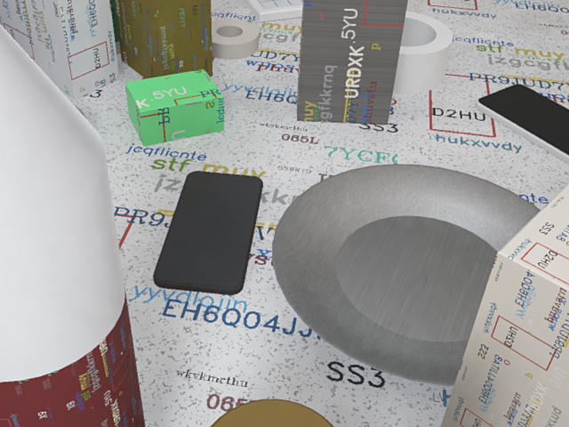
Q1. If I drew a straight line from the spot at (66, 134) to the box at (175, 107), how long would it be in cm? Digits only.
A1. 42.4

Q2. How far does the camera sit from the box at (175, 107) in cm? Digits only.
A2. 66.7

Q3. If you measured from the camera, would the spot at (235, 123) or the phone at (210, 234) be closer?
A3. phone at (210, 234)

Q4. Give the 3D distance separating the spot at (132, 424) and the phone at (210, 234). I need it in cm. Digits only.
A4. 23.8

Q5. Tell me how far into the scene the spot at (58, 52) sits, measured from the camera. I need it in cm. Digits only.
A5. 71.7

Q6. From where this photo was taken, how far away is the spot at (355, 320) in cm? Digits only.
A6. 50.9

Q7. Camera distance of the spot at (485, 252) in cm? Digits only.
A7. 57.8

